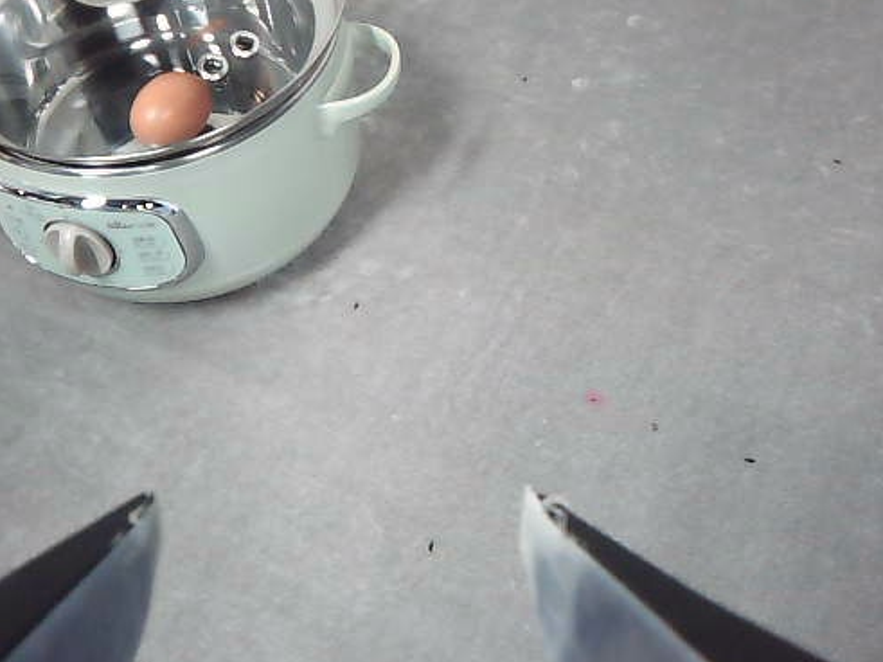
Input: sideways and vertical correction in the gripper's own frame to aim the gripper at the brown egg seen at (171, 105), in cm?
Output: The gripper should go 11 centimetres to the left and 4 centimetres up.
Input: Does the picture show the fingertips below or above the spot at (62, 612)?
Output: The fingertips appear above the spot at (62, 612) in the picture.
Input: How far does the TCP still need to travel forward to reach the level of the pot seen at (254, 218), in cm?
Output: Approximately 34 centimetres.
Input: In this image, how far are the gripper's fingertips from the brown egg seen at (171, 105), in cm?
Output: approx 42 centimetres
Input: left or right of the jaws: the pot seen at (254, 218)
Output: That's left.
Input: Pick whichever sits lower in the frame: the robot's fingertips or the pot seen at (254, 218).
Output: In the frame, the robot's fingertips appear lower than the pot seen at (254, 218).
